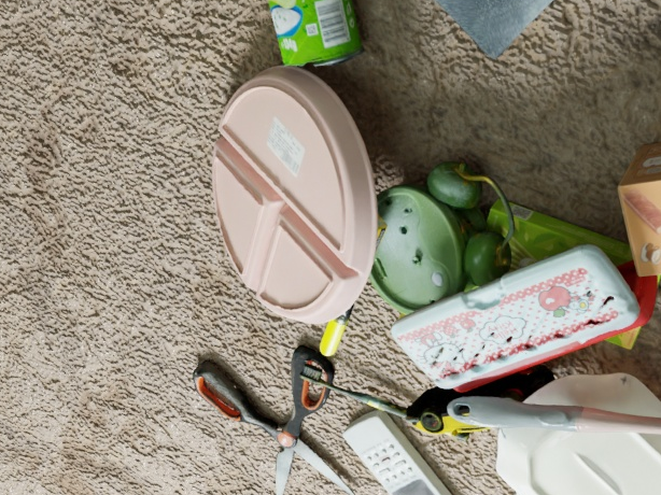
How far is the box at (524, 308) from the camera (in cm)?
81.4
